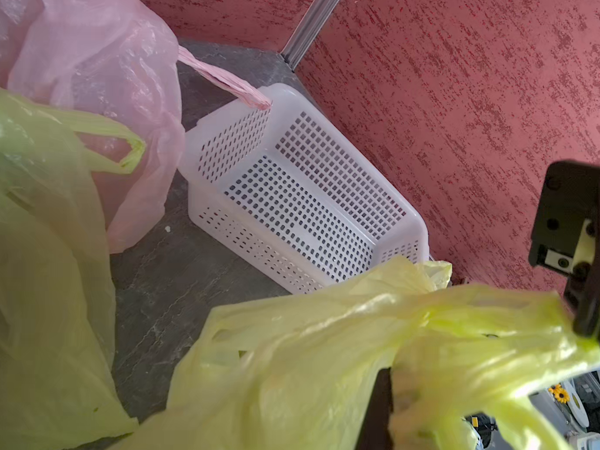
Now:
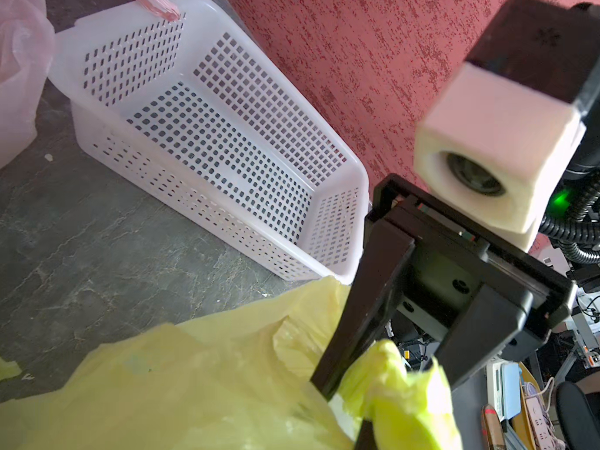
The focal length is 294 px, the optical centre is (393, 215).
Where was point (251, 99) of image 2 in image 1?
[321, 165]
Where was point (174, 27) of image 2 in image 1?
[264, 113]
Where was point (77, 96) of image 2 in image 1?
[193, 178]
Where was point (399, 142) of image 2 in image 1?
[455, 192]
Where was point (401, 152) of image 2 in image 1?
[457, 201]
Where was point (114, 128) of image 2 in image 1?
[215, 201]
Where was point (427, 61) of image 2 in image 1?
[480, 114]
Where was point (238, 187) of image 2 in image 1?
[309, 245]
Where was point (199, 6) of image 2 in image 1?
[283, 94]
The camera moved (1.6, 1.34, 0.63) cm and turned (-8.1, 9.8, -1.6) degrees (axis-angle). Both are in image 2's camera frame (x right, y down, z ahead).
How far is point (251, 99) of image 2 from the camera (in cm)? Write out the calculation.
In image 1: (321, 165)
Lens distortion: small, but non-square pixels can throw off triangulation
Estimated depth ≈ 46.5 cm
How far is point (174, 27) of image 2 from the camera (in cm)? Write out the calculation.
In image 1: (264, 113)
Lens distortion: small, but non-square pixels can throw off triangulation
Estimated depth ≈ 36.2 cm
